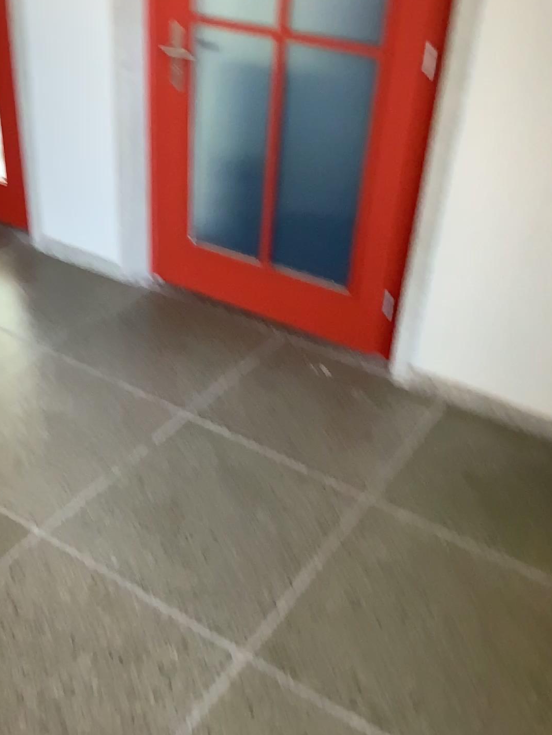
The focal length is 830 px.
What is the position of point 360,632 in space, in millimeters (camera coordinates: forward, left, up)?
(2112, -210, -664)

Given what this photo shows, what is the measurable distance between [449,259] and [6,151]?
6.71 ft

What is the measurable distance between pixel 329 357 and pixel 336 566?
41.4 inches

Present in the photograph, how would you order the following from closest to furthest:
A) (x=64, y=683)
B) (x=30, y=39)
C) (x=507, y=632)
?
(x=64, y=683), (x=507, y=632), (x=30, y=39)

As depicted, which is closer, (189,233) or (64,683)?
(64,683)

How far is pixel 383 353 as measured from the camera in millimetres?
3114

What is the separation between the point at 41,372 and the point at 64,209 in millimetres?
972

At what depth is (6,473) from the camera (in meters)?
2.50

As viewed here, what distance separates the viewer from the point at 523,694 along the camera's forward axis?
2001 mm

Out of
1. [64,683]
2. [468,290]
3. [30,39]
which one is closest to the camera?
[64,683]

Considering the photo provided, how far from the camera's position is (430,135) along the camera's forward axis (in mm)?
2601

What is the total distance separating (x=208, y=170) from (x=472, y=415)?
1559 millimetres

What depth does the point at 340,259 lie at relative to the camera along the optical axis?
3062mm

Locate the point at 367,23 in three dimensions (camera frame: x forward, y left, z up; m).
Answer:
(3.58, -0.40, 1.51)

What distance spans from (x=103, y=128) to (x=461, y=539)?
6.92 feet

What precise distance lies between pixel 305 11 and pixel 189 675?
302cm

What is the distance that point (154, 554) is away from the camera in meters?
2.27

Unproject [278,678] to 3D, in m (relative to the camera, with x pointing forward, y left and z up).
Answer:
(1.98, -0.01, -0.73)

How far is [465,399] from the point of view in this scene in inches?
115

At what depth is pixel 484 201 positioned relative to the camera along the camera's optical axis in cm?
259

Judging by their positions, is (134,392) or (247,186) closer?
(134,392)

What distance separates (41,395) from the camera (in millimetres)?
2833

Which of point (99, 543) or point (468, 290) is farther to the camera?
point (468, 290)
